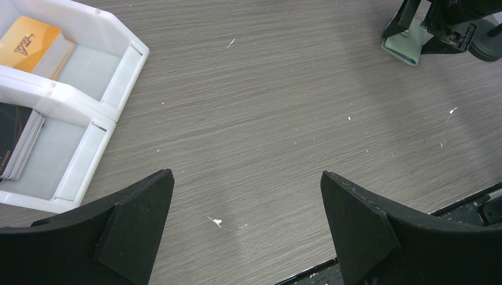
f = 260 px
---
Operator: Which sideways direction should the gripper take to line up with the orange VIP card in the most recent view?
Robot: Left
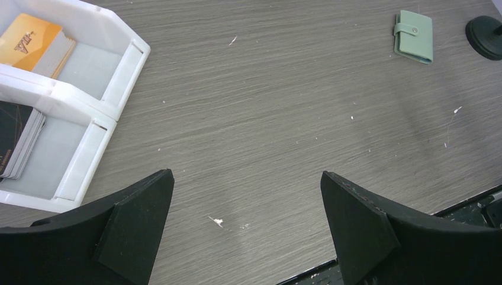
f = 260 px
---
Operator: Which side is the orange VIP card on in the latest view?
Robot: Left
